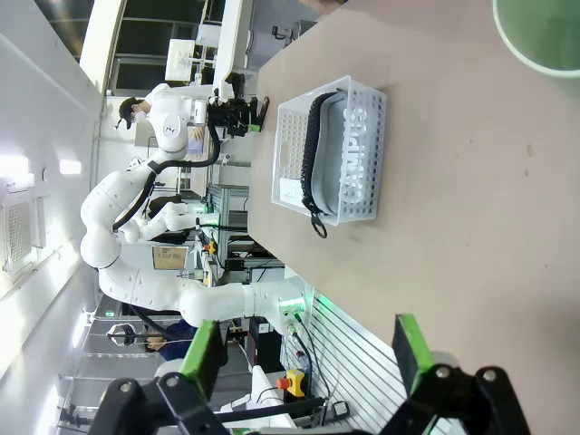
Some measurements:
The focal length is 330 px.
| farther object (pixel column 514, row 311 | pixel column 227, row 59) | Pixel column 227, row 59 |
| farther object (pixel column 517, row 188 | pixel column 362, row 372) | Pixel column 362, row 372 |
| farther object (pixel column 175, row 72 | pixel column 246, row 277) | Pixel column 175, row 72 |
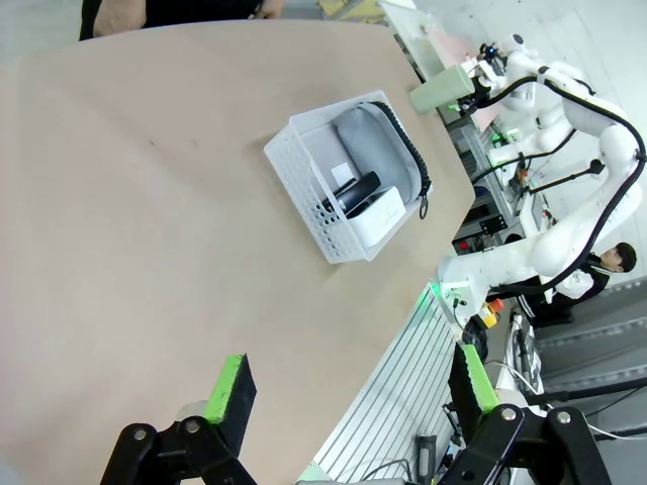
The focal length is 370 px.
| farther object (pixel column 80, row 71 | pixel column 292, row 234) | Pixel column 292, row 234 |
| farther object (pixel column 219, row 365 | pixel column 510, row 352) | Pixel column 510, row 352 |
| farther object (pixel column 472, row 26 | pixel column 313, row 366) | Pixel column 472, row 26 |
